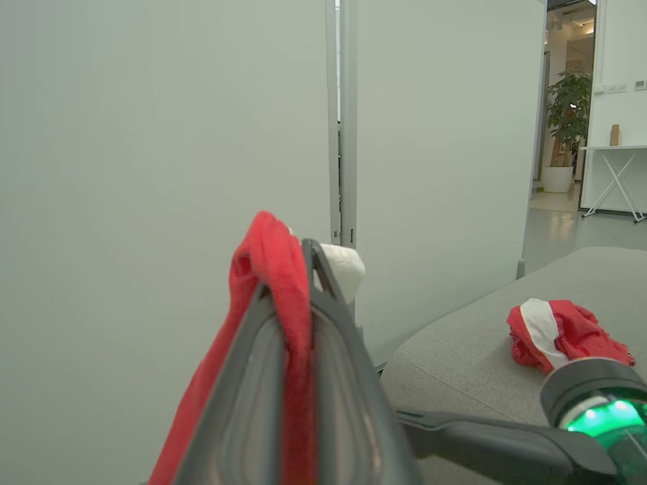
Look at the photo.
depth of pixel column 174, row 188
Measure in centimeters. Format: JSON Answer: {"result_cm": 53.8}
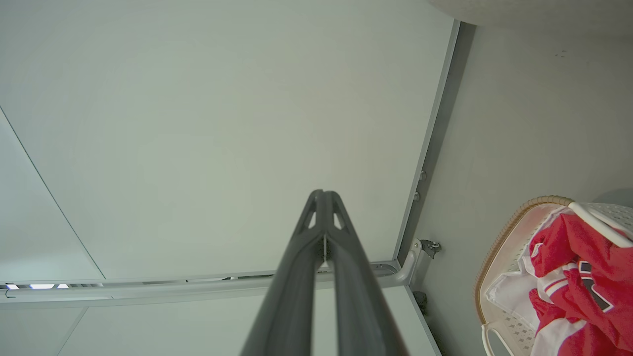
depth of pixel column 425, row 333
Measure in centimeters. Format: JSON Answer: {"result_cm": 74.9}
